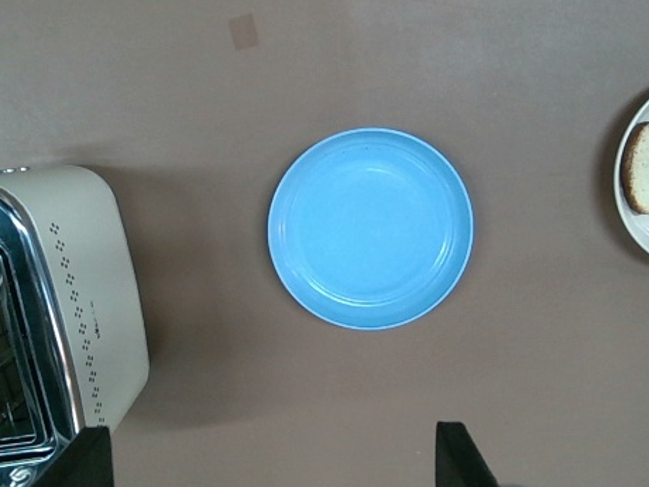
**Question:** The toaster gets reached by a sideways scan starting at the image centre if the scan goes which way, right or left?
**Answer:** left

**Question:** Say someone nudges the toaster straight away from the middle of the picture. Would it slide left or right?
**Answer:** left

